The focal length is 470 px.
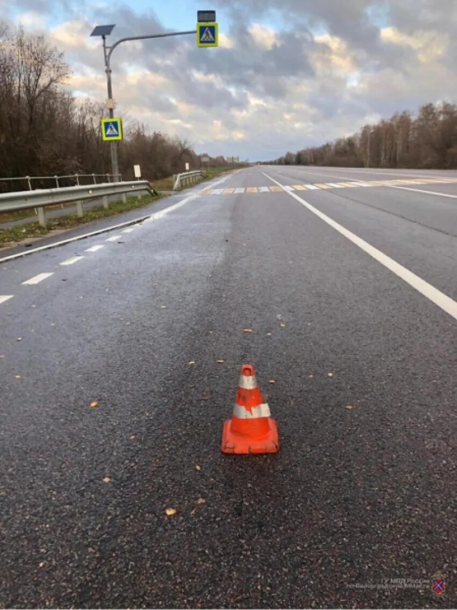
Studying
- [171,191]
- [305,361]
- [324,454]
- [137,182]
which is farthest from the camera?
[171,191]

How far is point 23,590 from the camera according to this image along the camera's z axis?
168cm

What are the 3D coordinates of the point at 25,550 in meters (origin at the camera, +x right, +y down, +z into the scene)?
(-0.79, 0.96, 1.85)

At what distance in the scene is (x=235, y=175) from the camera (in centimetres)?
6247

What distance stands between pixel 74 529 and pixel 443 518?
4.98ft

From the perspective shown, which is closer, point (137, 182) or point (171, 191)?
point (137, 182)

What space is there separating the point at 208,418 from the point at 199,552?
0.98 meters

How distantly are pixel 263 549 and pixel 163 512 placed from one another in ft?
1.53

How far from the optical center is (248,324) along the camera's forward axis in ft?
14.1

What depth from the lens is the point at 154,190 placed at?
23.5 metres

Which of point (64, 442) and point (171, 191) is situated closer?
point (64, 442)

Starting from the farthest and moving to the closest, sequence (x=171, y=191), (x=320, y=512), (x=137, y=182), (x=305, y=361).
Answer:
(x=171, y=191)
(x=137, y=182)
(x=305, y=361)
(x=320, y=512)

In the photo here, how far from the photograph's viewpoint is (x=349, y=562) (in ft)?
5.73

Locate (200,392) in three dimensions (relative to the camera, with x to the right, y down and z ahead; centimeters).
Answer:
(-18, 57, 305)

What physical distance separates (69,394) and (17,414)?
0.34m

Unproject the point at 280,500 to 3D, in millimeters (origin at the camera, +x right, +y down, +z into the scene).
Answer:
(228, 858, 2078)

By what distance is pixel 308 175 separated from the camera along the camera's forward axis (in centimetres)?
4322

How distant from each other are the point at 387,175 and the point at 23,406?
36072 mm

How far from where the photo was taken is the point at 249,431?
2.44m

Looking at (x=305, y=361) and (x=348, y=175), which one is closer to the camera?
(x=305, y=361)

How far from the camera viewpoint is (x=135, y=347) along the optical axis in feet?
12.7

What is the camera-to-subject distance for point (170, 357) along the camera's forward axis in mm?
3627

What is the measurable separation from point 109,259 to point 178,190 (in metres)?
21.2
